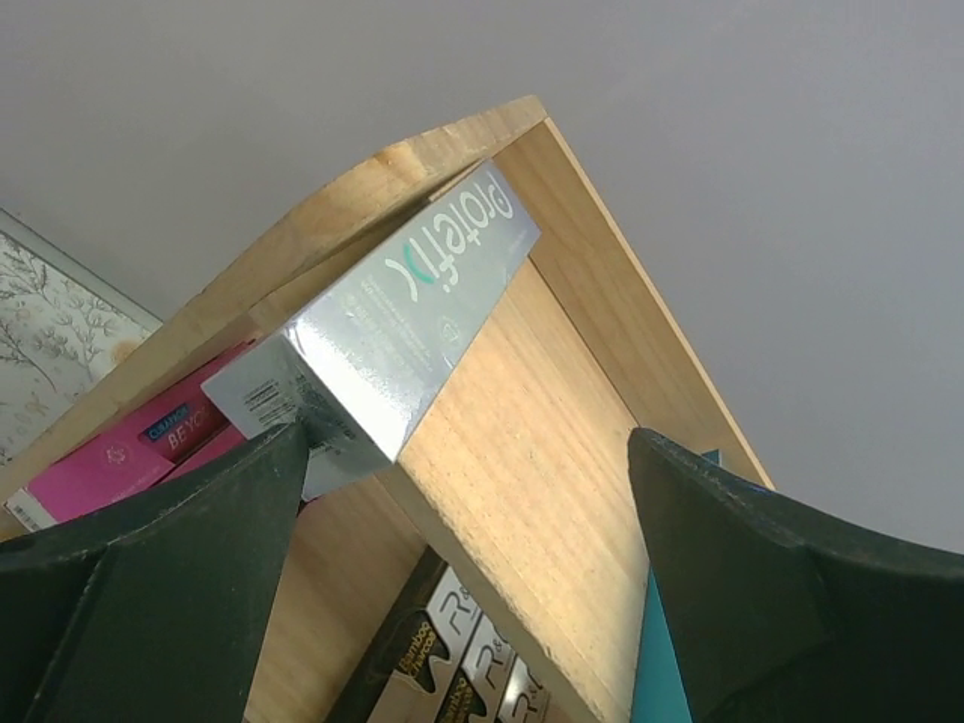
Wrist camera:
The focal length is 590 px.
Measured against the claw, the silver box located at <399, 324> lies left.
